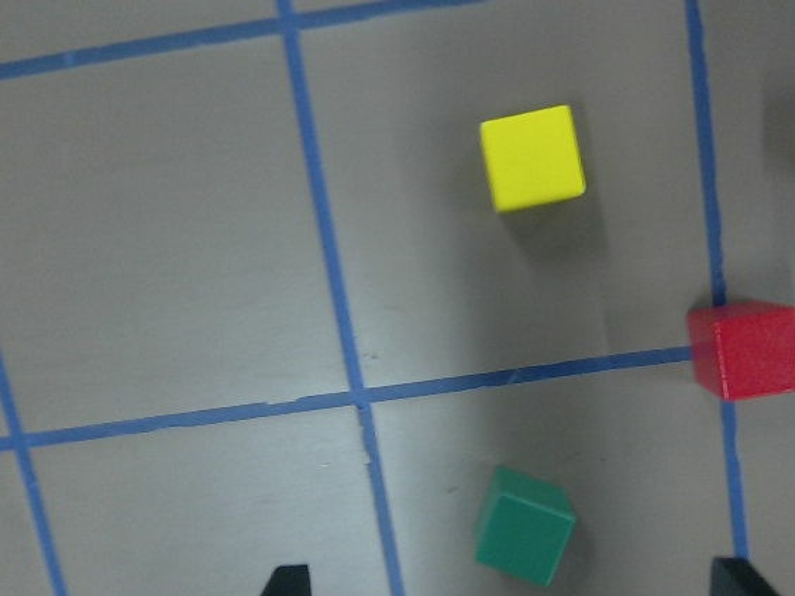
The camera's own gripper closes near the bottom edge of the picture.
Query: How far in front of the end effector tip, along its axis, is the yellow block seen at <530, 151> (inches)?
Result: Roughly 8.6in.
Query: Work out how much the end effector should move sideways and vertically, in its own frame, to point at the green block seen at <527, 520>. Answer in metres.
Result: The gripper should go 0.030m right and 0.077m down.
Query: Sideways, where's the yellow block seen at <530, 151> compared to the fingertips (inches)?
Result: About 1.1in right.
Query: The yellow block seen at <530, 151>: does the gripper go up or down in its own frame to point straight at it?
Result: The gripper should go up.
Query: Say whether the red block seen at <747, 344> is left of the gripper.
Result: No
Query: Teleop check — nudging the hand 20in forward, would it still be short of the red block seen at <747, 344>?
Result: No
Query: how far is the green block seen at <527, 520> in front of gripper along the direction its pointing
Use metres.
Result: 0.227m forward.
